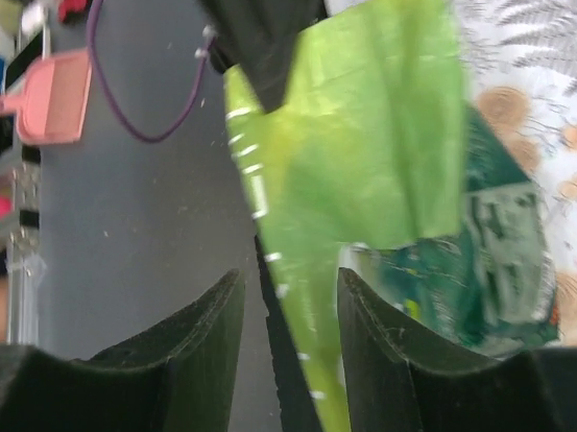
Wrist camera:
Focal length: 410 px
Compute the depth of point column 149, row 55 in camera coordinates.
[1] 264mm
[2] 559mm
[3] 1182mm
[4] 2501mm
2
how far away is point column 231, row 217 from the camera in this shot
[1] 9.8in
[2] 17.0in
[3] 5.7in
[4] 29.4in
2
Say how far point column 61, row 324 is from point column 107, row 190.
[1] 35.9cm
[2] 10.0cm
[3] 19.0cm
3
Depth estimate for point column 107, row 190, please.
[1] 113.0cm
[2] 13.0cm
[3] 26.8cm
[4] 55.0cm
4
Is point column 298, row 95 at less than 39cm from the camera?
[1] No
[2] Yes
2
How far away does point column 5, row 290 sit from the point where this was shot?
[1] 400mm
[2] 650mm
2
